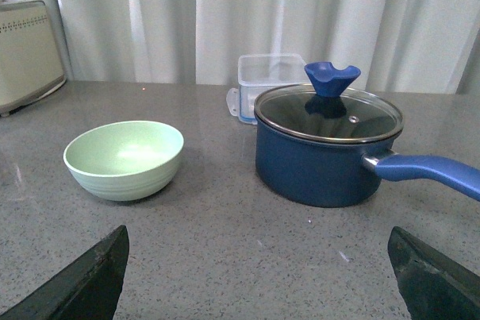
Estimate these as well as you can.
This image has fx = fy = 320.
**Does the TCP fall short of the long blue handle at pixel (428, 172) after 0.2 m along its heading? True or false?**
false

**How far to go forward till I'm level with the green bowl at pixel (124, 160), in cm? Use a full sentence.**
The approach-axis offset between the TCP and the green bowl at pixel (124, 160) is 28.8 cm.

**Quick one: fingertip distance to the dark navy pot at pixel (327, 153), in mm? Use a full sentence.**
Distance from the claw tips to the dark navy pot at pixel (327, 153) is estimated at 232 mm.

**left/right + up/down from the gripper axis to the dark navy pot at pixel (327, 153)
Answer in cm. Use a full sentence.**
Aligning the claw with the dark navy pot at pixel (327, 153) in gripper coordinates takes 9.1 cm right and 7.8 cm down.

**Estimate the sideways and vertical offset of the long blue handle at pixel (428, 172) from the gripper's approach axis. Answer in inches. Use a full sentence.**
The alignment correction needed for the long blue handle at pixel (428, 172) in the gripper's frame is 6.3 in right and 2.6 in down.

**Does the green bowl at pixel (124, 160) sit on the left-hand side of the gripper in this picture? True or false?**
true

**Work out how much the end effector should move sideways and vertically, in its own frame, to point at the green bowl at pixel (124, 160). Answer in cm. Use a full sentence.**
Aligning the claw with the green bowl at pixel (124, 160) in the gripper's own frame takes 14.5 cm left and 13.6 cm down.

